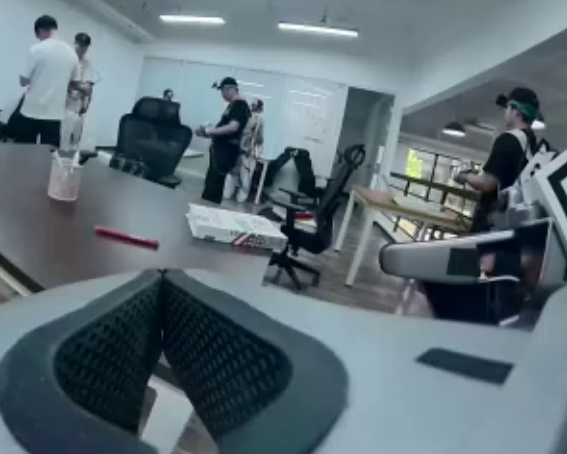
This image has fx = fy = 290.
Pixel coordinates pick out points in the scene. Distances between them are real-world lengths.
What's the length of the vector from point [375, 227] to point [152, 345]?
5.52 meters.
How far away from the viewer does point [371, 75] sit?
5.09 meters.
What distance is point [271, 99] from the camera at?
5.25 meters.
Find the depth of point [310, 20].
4.96 meters.
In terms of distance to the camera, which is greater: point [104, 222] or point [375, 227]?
Point [375, 227].
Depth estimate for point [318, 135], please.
5.38 meters.
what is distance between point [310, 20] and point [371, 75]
1.60 meters.
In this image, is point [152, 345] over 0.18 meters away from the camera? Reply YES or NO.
NO.
